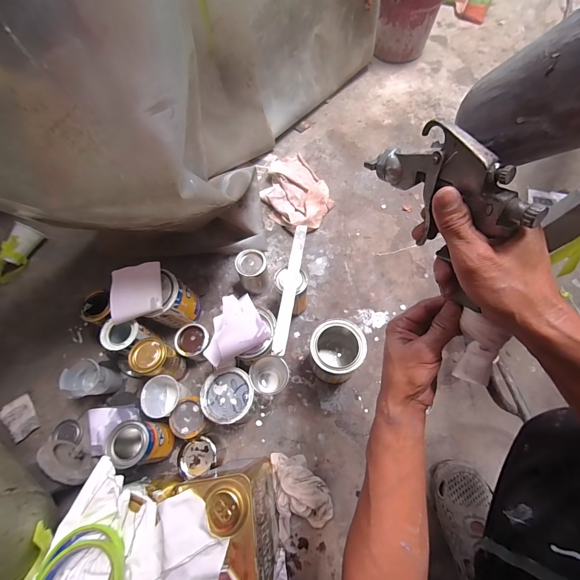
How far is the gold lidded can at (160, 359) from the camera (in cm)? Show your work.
Endpoints: (127, 362), (186, 363)
Physical span: about 12.6 cm
Span in pixels = sqrt((186 - 127)^2 + (363 - 362)^2) = 59 px
Focal length: about 290 px
Depth = focal length * physical span / span in pixels = 290 * 12.6 / 59 = 61.9 cm
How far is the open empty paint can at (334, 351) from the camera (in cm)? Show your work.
Endpoints: (338, 319), (338, 384)
Physical span: about 13.8 cm
Span in pixels = 384 - 319 = 65 px
Depth = focal length * physical span / span in pixels = 290 * 13.8 / 65 = 61.6 cm
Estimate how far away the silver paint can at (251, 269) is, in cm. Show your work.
Endpoints: (252, 249), (252, 295)
Physical span: about 11.6 cm
Span in pixels = 295 - 249 = 46 px
Depth = focal length * physical span / span in pixels = 290 * 11.6 / 46 = 73.1 cm
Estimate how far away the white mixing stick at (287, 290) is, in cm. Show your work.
Endpoints: (301, 224), (277, 356)
Physical span: about 28.4 cm
Span in pixels = sqrt((301 - 277)^2 + (356 - 224)^2) = 134 px
Depth = focal length * physical span / span in pixels = 290 * 28.4 / 134 = 61.5 cm
